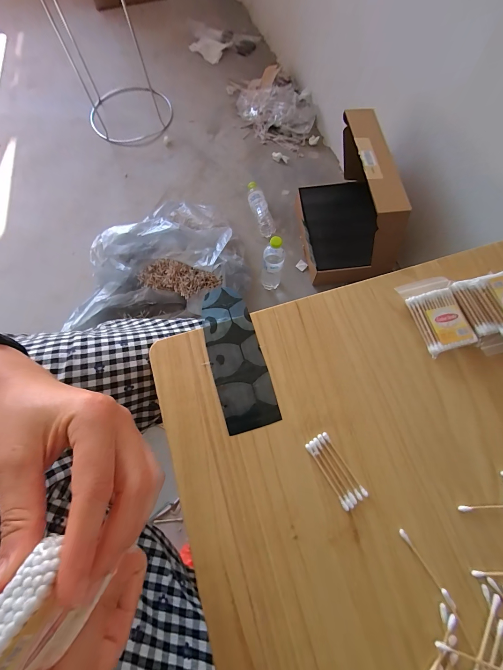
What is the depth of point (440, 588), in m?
0.245
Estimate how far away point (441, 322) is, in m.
0.307
